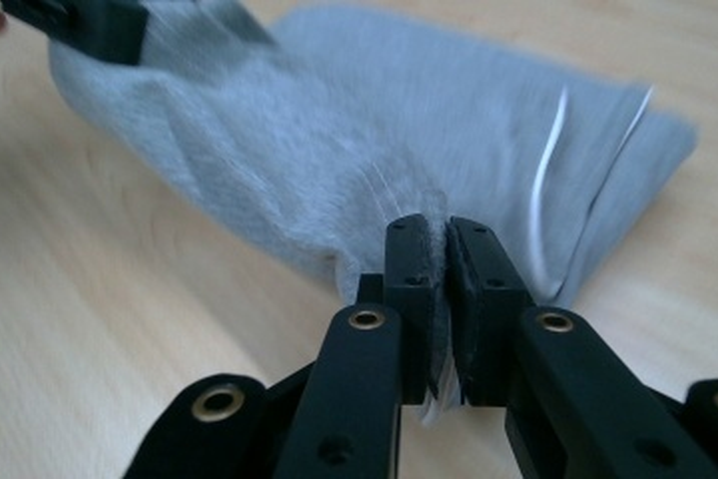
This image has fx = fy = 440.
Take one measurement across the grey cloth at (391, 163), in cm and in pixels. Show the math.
Physical span ≈ 22.3 cm
Edge pixels: (53, 68), (627, 230)
Apparent span = √((627 - 53)² + (230 - 68)²) = 596 px
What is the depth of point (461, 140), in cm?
21.1
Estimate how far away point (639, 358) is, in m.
0.156
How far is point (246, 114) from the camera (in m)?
0.158
